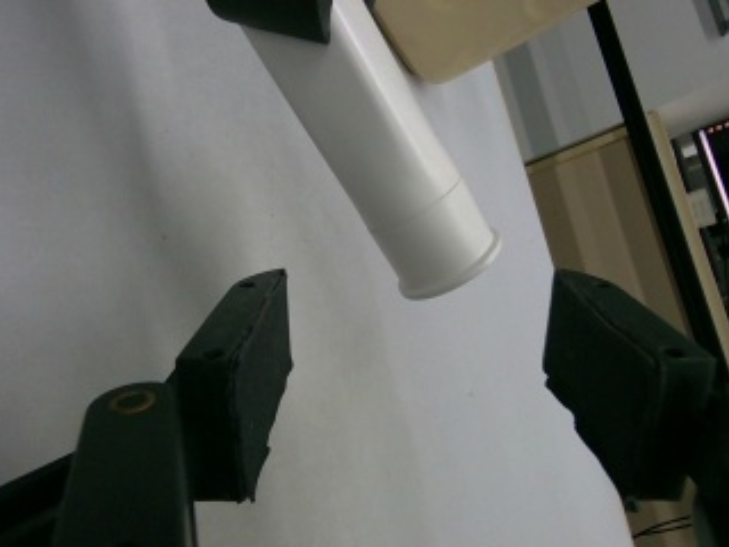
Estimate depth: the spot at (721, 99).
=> approximately 130.9 cm
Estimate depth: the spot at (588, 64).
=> approximately 131.5 cm
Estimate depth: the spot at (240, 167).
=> approximately 15.5 cm
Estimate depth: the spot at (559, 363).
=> approximately 9.3 cm
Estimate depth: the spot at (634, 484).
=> approximately 7.2 cm
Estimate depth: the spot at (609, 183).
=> approximately 132.7 cm
